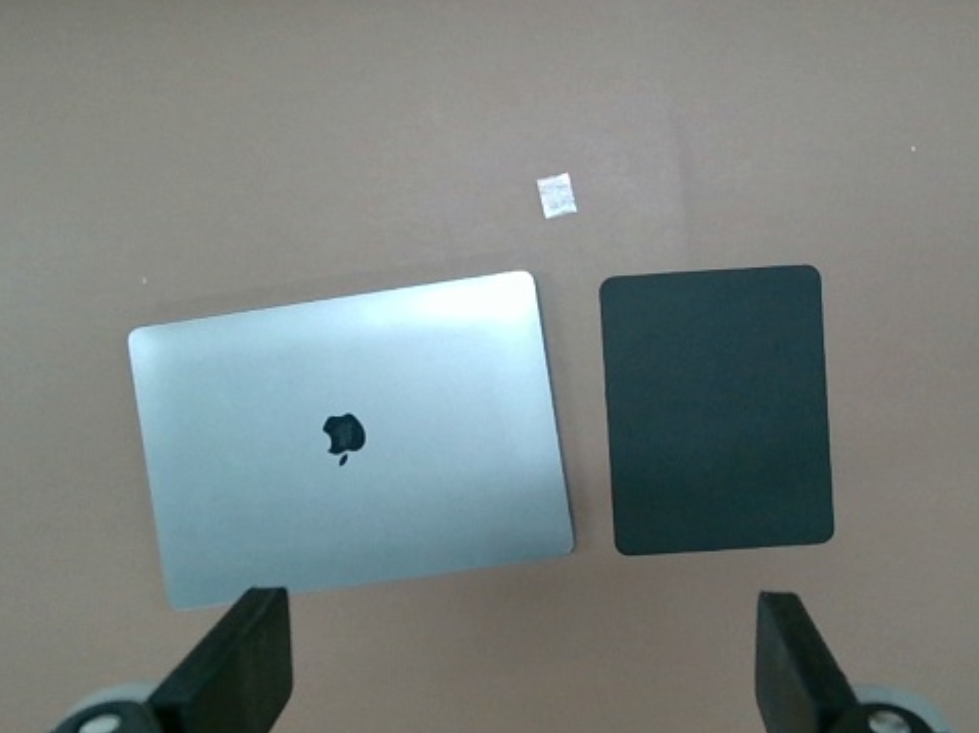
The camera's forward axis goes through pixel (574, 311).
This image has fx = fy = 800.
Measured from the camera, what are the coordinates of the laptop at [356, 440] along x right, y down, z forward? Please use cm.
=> (-15.9, 9.4, 57.6)
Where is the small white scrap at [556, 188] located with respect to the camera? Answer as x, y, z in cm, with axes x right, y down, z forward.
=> (-1.3, -9.0, 58.5)
